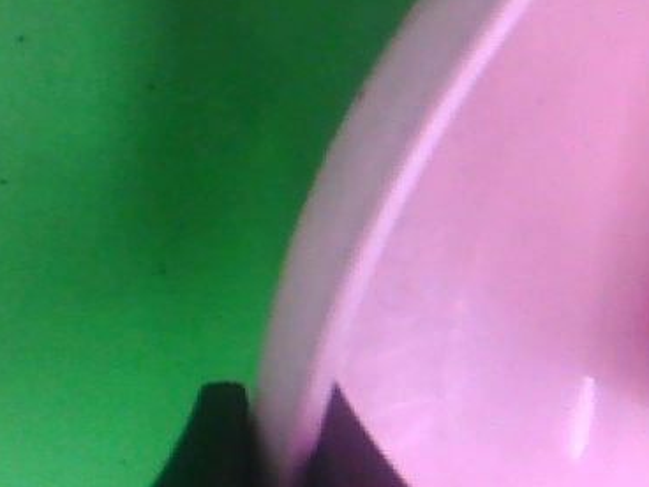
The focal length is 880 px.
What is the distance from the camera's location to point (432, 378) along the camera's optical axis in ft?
0.44

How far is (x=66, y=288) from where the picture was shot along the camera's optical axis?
164mm

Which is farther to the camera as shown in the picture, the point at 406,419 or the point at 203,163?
the point at 203,163

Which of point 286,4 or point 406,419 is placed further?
point 286,4

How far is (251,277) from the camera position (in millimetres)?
178

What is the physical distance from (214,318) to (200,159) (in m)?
0.03

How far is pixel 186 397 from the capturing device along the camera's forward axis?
0.18 meters

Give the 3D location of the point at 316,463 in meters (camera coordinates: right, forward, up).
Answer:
(-0.001, 0.094, -0.023)

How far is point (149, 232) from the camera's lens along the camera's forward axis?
16.7 centimetres

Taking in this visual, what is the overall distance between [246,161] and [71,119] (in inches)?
1.37

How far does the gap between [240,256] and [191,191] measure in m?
0.02

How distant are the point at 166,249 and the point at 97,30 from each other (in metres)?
0.04

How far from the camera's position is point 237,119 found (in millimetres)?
168

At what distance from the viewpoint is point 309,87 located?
0.566ft

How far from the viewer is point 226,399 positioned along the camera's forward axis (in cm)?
10.9

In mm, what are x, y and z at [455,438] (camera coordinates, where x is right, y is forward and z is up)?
(20, 139, -30)

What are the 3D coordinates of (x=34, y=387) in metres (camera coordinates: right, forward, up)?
(-0.056, 0.166, -0.028)

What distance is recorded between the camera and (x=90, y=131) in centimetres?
15.8

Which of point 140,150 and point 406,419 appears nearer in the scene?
point 406,419

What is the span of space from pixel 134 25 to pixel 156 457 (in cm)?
8.7
